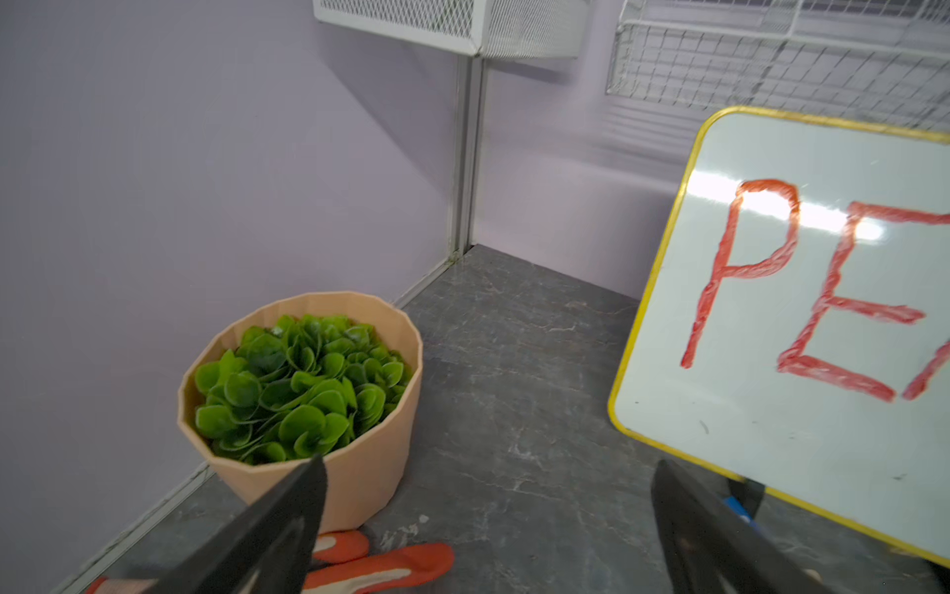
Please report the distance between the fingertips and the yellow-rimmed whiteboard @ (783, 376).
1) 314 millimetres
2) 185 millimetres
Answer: 1
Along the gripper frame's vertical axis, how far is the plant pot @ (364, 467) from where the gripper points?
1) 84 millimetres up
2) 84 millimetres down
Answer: 2
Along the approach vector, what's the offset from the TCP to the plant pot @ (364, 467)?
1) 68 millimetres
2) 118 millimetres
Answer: 1
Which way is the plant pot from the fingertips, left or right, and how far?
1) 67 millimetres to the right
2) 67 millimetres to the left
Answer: 2
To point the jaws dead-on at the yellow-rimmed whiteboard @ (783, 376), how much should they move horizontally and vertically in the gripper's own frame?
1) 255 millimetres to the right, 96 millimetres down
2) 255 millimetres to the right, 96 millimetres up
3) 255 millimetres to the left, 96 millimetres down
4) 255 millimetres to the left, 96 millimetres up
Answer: 1
